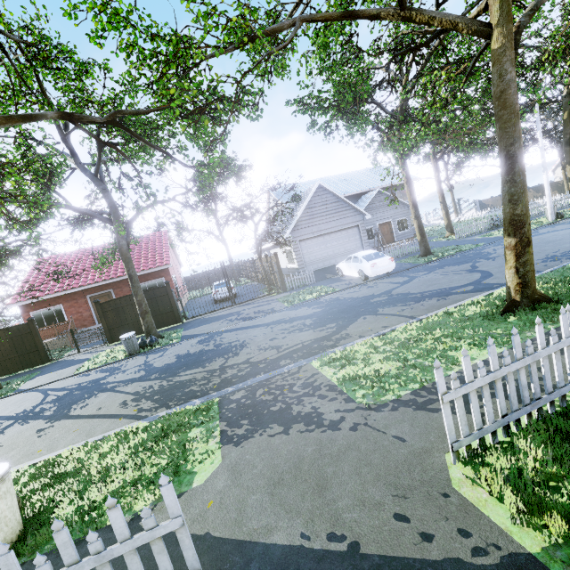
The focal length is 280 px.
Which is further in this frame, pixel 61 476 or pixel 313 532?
pixel 61 476

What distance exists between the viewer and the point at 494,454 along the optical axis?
118 inches

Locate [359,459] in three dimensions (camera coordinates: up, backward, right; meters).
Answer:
(-2.18, -3.58, 0.93)

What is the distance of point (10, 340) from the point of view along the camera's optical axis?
14.9 metres

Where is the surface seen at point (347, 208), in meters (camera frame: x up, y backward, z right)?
(5.73, -21.44, 4.72)

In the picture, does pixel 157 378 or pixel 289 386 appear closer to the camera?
pixel 289 386

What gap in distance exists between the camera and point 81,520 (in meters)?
3.79

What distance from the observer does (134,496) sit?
13.1ft

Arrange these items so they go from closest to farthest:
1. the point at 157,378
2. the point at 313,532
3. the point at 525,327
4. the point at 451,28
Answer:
1. the point at 313,532
2. the point at 525,327
3. the point at 451,28
4. the point at 157,378

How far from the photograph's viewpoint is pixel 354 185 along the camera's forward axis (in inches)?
1225

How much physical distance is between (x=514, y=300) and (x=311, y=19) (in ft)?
28.3

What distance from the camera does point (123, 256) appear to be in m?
13.8

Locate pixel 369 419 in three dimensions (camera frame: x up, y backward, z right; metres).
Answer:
(-2.01, -4.27, 1.26)

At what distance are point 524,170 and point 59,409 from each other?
13.7 meters

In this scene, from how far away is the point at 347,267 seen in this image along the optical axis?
17.2 m

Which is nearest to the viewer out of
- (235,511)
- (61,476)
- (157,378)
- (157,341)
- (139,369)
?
(235,511)

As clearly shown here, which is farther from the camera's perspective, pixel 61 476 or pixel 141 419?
pixel 141 419

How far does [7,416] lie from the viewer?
906 cm

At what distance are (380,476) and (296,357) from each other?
178 inches

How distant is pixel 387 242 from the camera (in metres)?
28.2

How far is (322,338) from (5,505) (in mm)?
6901

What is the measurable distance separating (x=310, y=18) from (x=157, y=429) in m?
10.3

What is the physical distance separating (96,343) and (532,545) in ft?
67.1
